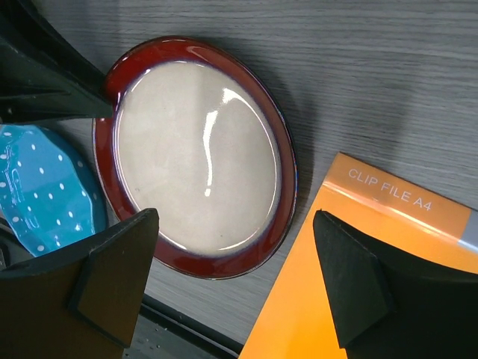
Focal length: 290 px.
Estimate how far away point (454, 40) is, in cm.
15.6
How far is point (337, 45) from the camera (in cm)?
18.2
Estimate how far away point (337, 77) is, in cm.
18.7
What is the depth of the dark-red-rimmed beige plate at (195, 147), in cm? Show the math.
Real size ≈ 19.4 cm
Opposite edges: (152, 40), (237, 275)
Size in the image = √((237 − 152)² + (275 − 40)²) = 250 px
Depth = focal length × real size ÷ size in the image = 290 × 19.4 ÷ 250 = 22.5 cm
